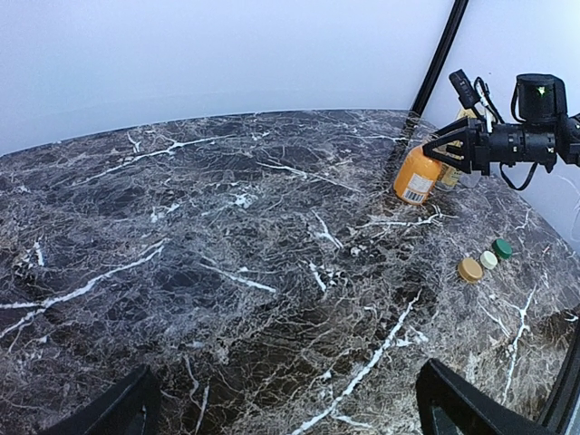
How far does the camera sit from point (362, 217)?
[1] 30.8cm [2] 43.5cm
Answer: [2] 43.5cm
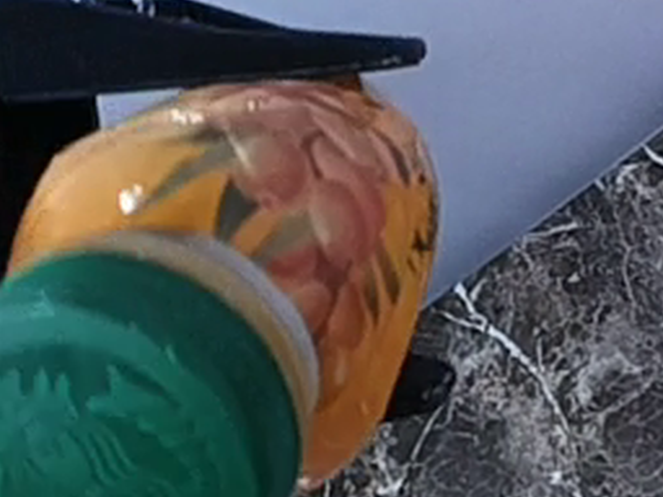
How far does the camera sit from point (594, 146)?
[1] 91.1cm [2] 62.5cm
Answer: [2] 62.5cm
